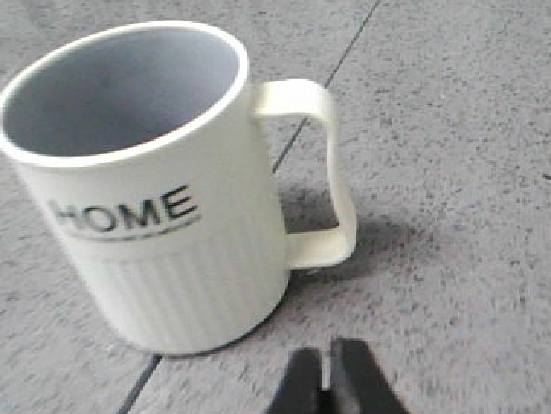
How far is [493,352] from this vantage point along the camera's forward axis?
253 mm

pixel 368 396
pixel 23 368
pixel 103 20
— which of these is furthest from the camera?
pixel 103 20

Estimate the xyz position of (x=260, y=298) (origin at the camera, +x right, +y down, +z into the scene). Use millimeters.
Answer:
(-5, 33, 272)

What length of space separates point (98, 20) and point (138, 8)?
1.08 inches

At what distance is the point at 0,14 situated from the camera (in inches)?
21.58

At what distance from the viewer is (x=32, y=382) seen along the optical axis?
11.24 inches

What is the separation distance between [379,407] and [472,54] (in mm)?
334

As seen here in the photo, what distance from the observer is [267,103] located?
23.4 cm

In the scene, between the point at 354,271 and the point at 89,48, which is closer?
the point at 89,48

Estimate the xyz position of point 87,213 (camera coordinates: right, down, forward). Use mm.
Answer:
(-55, 2, 224)

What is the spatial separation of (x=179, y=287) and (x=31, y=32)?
0.329 meters

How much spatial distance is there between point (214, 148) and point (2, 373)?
0.137 m

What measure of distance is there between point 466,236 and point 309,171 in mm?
83

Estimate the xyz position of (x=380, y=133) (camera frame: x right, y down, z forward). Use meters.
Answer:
(0.051, -0.035, 0.358)

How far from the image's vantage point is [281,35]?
448 mm

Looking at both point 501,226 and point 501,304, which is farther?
point 501,226

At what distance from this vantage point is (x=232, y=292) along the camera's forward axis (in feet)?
0.853

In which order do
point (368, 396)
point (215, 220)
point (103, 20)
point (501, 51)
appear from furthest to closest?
point (103, 20) → point (501, 51) → point (215, 220) → point (368, 396)

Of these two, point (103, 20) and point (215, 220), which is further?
point (103, 20)

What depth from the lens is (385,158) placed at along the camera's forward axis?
0.343 meters

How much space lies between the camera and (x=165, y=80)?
26.9cm

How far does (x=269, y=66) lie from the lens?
42.5cm

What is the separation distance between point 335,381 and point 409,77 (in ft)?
1.020
